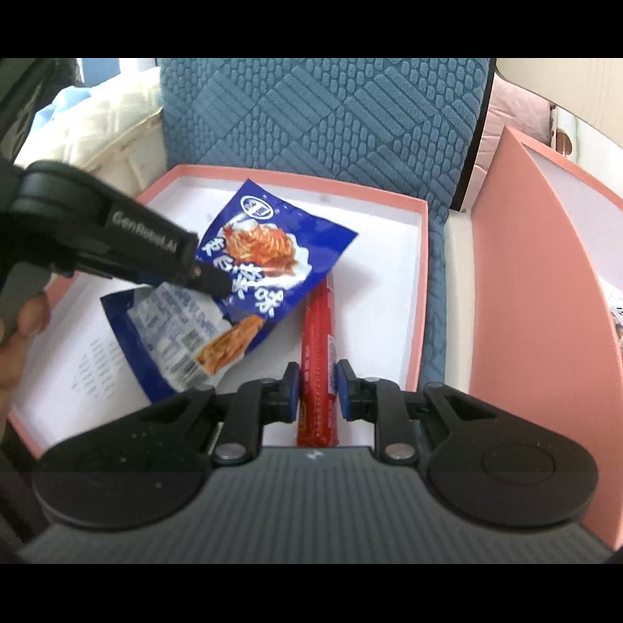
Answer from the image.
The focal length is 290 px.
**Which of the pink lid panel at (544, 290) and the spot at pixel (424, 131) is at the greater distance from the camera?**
the spot at pixel (424, 131)

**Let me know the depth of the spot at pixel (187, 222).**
0.284 metres

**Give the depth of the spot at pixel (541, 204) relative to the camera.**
0.123 metres

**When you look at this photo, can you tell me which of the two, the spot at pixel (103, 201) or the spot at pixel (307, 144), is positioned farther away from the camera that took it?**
the spot at pixel (307, 144)

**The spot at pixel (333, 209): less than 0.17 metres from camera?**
no

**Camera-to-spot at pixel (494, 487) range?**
0.038 metres

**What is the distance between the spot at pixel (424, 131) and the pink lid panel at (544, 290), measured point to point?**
0.204 metres

